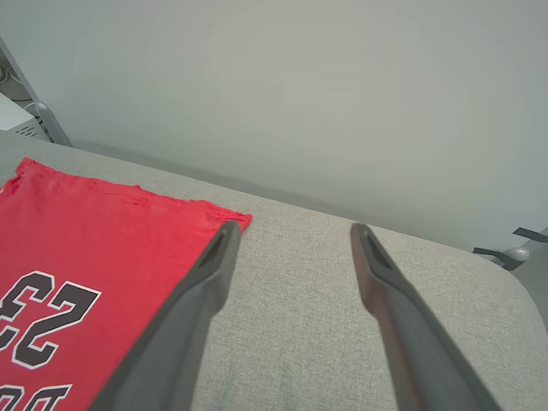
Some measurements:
Input: How far back from the lens is the pale wall panel at (262, 85)?
Output: around 0.454 meters
Input: How far off is the spot at (394, 168) from the pale wall panel at (262, 85)?
Output: around 0.263 meters
Input: What's the z-distance of the spot at (264, 349) from the camera?
Output: around 0.270 meters
Input: What depth would a depth sensor at the camera report for the spot at (394, 168)?
Output: around 0.479 meters
